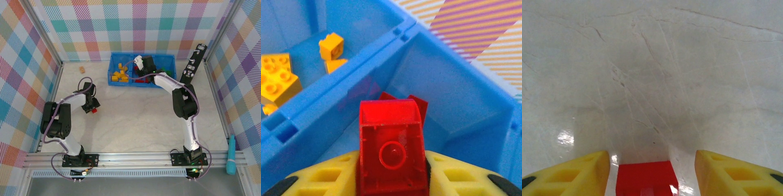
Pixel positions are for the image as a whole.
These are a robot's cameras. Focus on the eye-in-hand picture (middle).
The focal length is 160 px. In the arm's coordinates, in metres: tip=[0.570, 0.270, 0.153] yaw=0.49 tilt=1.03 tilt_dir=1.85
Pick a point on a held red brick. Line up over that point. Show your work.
Held red brick: at (391, 135)
Where the gripper would land: (392, 159)
Offset right in the picture ≈ -0.005 m
Offset up in the picture ≈ 0.010 m
Picture right, in the arm's axes = (cos(yaw), sin(yaw)) = (cos(0.49), sin(0.49)) = (0.882, 0.471)
Picture up, in the arm's axes = (-sin(yaw), cos(yaw)) = (-0.471, 0.882)
Move = offset right × picture right + offset up × picture up = -0.005 × (0.882, 0.471) + 0.010 × (-0.471, 0.882) = (-0.009, 0.006) m
Goal = tip + move = (0.570, 0.270) + (-0.009, 0.006) = (0.561, 0.276) m
Distance to move = √((-0.009)² + 0.006²) = 0.011 m
Already lined up (within 0.02 m)? 0.011 < 0.02, so yes
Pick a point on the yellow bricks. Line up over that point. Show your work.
Yellow bricks: at (277, 83)
Where the gripper would land: (392, 159)
Offset right in the picture ≈ -0.091 m
Offset up in the picture ≈ 0.069 m
Picture right, in the arm's axes = (cos(yaw), sin(yaw)) = (cos(0.49), sin(0.49)) = (0.882, 0.471)
Picture up, in the arm's axes = (-sin(yaw), cos(yaw)) = (-0.471, 0.882)
Move = offset right × picture right + offset up × picture up = -0.091 × (0.882, 0.471) + 0.069 × (-0.471, 0.882) = (-0.113, 0.018) m
Goal = tip + move = (0.570, 0.270) + (-0.113, 0.018) = (0.457, 0.288) m
Distance to move = √((-0.113)² + 0.018²) = 0.114 m
Already lined up (within 0.02 m)? 0.114 ≥ 0.02, so no
